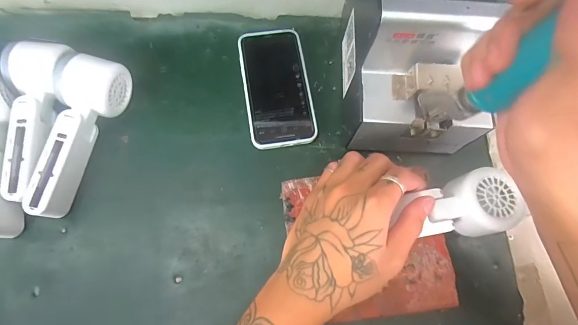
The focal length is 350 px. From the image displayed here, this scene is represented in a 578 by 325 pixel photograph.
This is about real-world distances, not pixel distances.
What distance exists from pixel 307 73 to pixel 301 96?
32 mm

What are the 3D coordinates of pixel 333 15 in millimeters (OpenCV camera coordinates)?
(57, -190, 446)

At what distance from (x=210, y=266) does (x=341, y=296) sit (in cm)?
14.7

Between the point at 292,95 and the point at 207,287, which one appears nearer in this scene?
the point at 207,287

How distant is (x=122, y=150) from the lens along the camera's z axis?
37.4 cm

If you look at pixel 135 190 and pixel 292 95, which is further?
pixel 292 95

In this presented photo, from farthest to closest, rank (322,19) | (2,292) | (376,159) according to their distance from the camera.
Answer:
(322,19) > (2,292) > (376,159)

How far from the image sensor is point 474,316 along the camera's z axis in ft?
1.11

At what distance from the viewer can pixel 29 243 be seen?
34.3cm

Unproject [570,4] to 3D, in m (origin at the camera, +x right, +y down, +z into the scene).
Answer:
(0.122, -0.068, 0.150)

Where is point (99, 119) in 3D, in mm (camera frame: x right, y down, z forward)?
(-205, -46, 374)

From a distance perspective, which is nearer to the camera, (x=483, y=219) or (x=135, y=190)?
(x=483, y=219)

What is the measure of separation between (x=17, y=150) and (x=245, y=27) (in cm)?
27.2

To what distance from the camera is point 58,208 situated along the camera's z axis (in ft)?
1.09

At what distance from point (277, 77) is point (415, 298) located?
269 mm

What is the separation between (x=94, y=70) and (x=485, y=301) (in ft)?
1.50

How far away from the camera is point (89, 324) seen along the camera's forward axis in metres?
0.32

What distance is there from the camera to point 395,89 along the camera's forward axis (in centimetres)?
32.1

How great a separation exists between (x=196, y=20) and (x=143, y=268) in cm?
29.4

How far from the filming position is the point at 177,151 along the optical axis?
37.2cm

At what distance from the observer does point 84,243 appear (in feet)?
1.13

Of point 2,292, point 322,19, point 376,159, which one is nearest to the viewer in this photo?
point 376,159

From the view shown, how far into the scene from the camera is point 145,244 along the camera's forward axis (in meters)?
0.34
